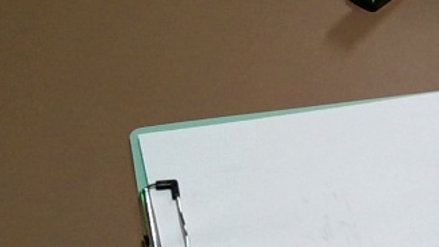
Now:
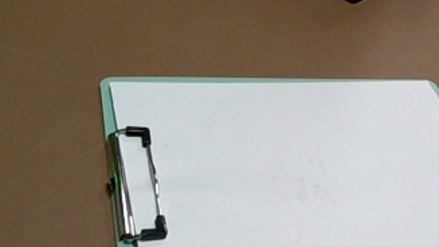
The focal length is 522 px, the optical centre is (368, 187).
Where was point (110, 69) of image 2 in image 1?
[138, 119]
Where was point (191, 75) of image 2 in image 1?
[215, 116]
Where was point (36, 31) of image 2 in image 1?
[68, 88]
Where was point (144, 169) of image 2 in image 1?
[175, 223]
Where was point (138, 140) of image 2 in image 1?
[168, 193]
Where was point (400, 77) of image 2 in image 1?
[424, 89]
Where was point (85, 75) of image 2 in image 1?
[116, 128]
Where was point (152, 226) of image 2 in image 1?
out of view
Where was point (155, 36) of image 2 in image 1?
[178, 78]
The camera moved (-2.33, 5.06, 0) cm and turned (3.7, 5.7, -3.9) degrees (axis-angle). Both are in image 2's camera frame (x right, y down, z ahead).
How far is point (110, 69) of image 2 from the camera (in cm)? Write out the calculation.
In image 1: (138, 119)
Lens distortion: small
Corrected for the turn = (138, 119) rotated by (-3.7, -5.7, 3.9) degrees = (79, 133)
Shift in y = 133 - 69 = 64 px
Pixels from centre = 133 - 187 = -54 px
Depth = (focal length * move down - pixels from centre * move ahead) / shift = (522 * 5.06 - (-54) * 0) / 64 = (2641.32 - 0) / 64 = 2641.32 / 64 = 41.3 cm
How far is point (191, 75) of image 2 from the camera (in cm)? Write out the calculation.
In image 1: (215, 116)
Lens distortion: small
Corrected for the turn = (215, 116) rotated by (-3.7, -5.7, 3.9) degrees = (162, 136)
Shift in y = 136 - 75 = 61 px
Pixels from centre = 136 - 187 = -51 px
Depth = (focal length * move down - pixels from centre * move ahead) / shift = (522 * 5.06 - (-51) * 0) / 61 = (2641.32 - 0) / 61 = 2641.32 / 61 = 43.3 cm
